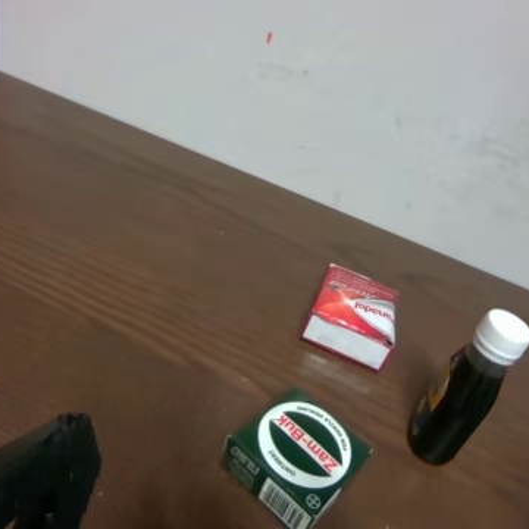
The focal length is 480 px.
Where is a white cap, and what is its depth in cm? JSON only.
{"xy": [503, 331], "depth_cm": 27.7}
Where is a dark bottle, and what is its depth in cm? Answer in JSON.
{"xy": [457, 403], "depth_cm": 29.7}
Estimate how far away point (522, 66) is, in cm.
48.9
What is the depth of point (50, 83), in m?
0.62
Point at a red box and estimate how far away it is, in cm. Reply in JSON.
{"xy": [348, 325], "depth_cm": 36.6}
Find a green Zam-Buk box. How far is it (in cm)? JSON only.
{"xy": [294, 454], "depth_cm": 25.8}
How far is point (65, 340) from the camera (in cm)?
30.5
